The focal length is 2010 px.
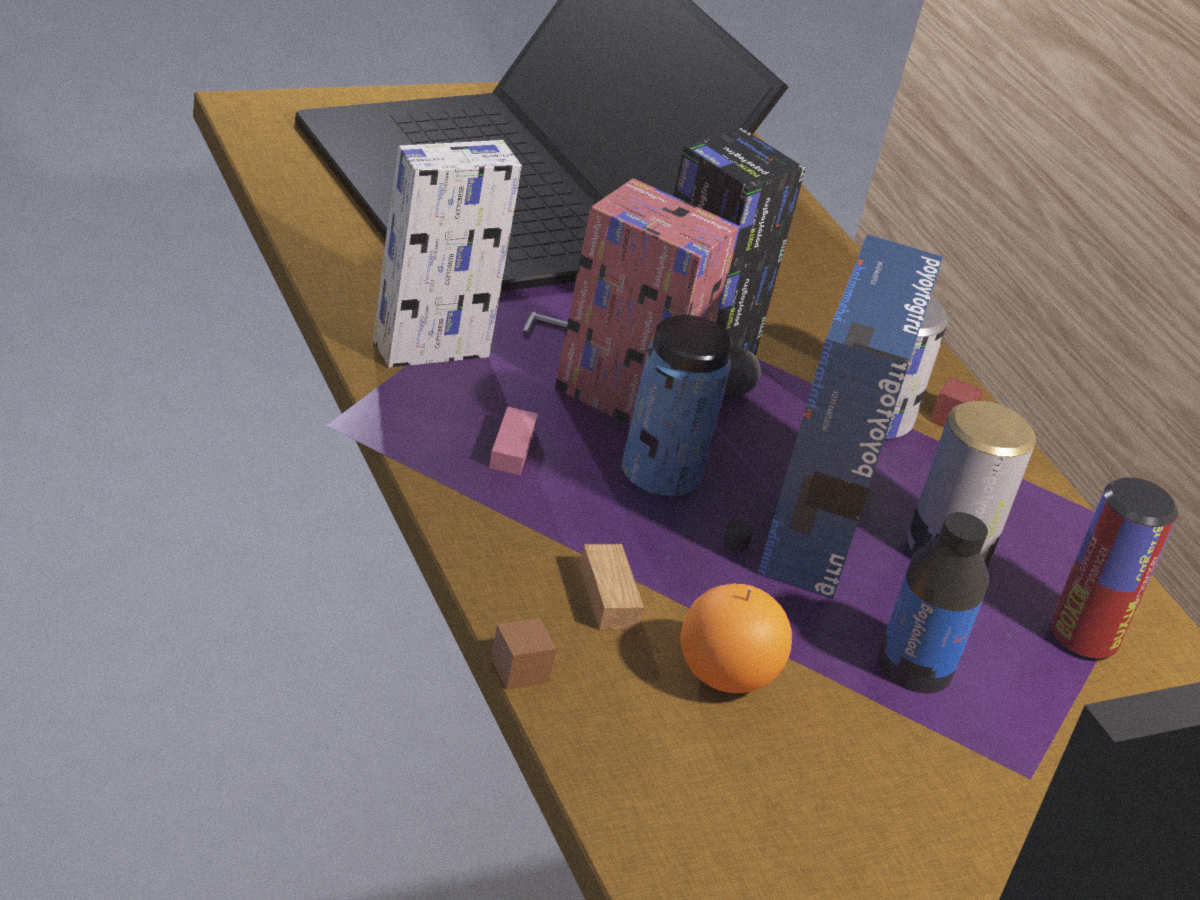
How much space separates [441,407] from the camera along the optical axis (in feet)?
5.168

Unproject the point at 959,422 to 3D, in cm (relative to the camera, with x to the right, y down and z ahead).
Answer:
(26.2, -2.0, 146.3)

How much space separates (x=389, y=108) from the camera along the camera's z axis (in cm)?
193.0

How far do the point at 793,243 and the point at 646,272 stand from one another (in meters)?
0.392

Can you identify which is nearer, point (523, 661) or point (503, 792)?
point (523, 661)

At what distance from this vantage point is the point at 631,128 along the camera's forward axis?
1.846m

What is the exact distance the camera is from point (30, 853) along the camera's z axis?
2202 millimetres

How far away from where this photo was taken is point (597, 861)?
1228mm

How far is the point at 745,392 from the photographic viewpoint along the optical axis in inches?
64.80

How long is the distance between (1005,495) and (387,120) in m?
0.749

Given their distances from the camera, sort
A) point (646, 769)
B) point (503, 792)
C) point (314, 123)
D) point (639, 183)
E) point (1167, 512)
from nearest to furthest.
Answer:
1. point (646, 769)
2. point (1167, 512)
3. point (639, 183)
4. point (314, 123)
5. point (503, 792)

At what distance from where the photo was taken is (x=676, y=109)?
1.813 m

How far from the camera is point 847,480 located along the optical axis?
4.627 feet

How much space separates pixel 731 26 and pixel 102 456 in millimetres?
2015

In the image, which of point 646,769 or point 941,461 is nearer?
point 646,769

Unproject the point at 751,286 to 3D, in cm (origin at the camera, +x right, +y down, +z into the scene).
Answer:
(12.4, -13.4, 164.0)

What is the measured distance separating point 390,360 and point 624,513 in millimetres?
239

